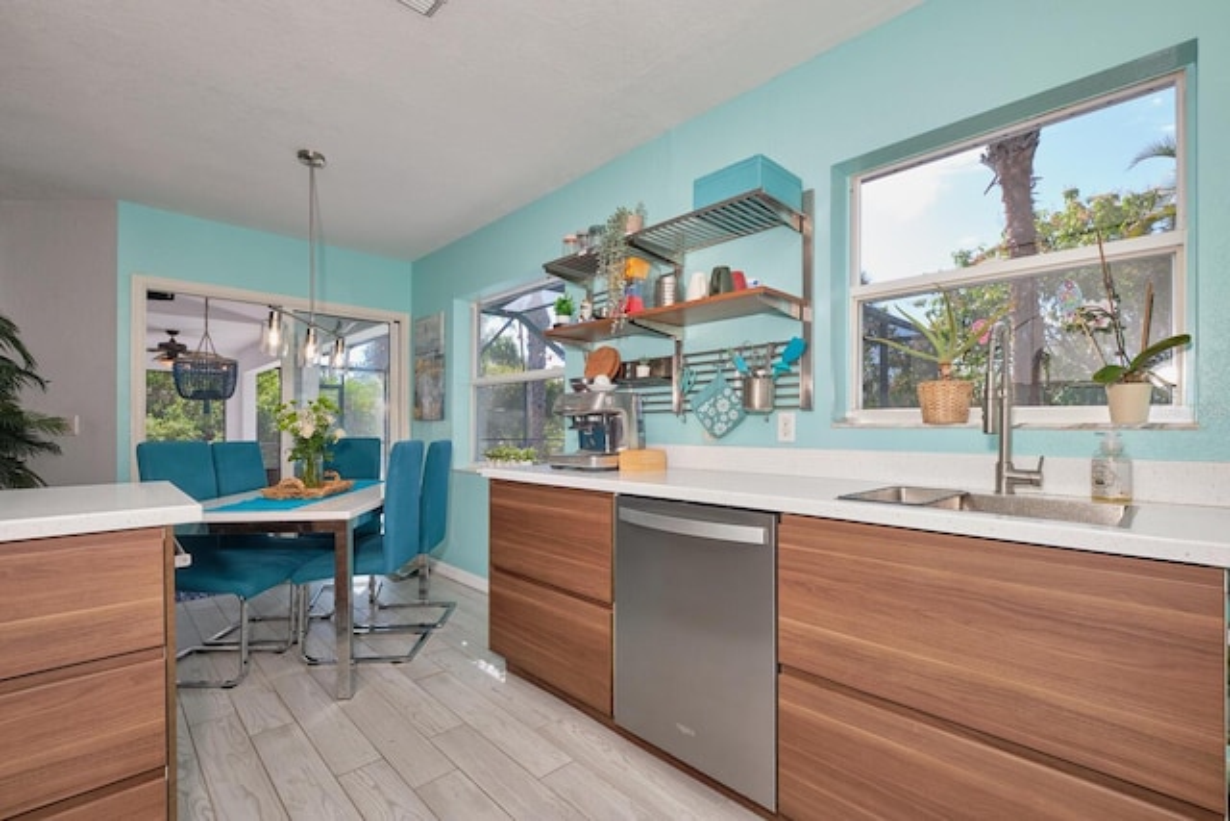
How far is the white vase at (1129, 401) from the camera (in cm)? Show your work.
Edge pixels: (1107, 403), (1151, 403)
Physical span ≈ 10.6 cm
Apparent span = 1151 - 1107 = 44 px
Focal length ≈ 560 px
Depth = focal length × physical span / apparent span = 560 × 10.6 / 44 = 134.9 cm
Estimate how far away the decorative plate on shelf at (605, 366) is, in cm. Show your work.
Edge pixels: (605, 345), (605, 384)
Physical span ≈ 19.4 cm
Apparent span = 384 - 345 = 39 px
Depth = focal length × physical span / apparent span = 560 × 19.4 / 39 = 278.6 cm
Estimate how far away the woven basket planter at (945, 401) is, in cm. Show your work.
Edge pixels: (917, 395), (972, 395)
Physical span ≈ 16.4 cm
Apparent span = 972 - 917 = 55 px
Depth = focal length × physical span / apparent span = 560 × 16.4 / 55 = 167.0 cm
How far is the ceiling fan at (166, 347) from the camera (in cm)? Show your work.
Edge pixels: (149, 352), (179, 332)
Physical span ≈ 29.2 cm
Apparent span = √((179 - 149)² + (352 - 332)²) = 36 px
Depth = focal length × physical span / apparent span = 560 × 29.2 / 36 = 454.2 cm
